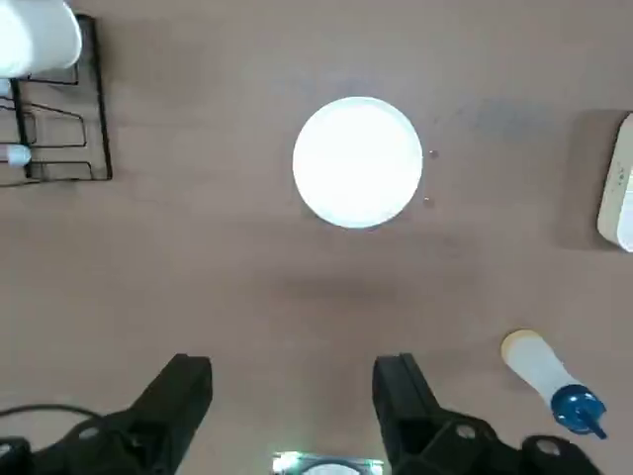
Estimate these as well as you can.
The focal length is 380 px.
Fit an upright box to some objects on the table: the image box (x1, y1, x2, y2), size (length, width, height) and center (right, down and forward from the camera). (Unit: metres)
bottle with blue cap: [501, 330, 607, 439]; [0.058, 0.055, 0.176]; [0.320, 0.190, 0.530] m
white round plate: [293, 97, 422, 229]; [0.181, 0.179, 0.020]; [0.060, -0.106, 0.559] m

